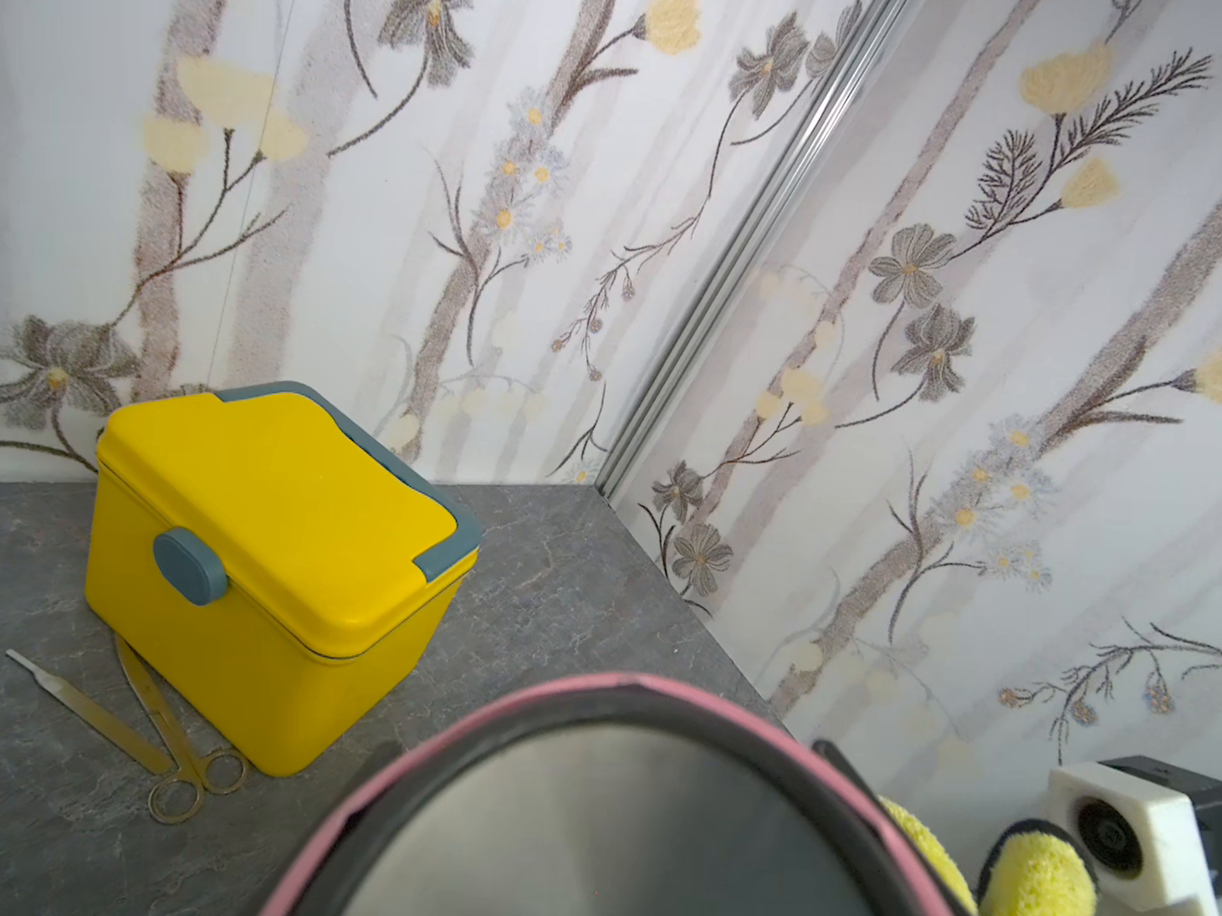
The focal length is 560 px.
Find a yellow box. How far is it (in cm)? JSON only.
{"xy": [282, 557], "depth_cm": 32.2}
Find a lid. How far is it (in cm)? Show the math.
Pixel: (254, 467)
Endpoints: (174, 398), (417, 606)
Apparent size = sqrt((417 - 174)**2 + (606 - 398)**2) = 320 px
Actual size ~ 20.8 cm
Depth = focal length * actual size / apparent size = 560 * 20.8 / 320 = 36.4 cm
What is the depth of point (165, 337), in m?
0.472
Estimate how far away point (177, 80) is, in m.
0.387
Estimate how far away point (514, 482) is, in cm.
84.6
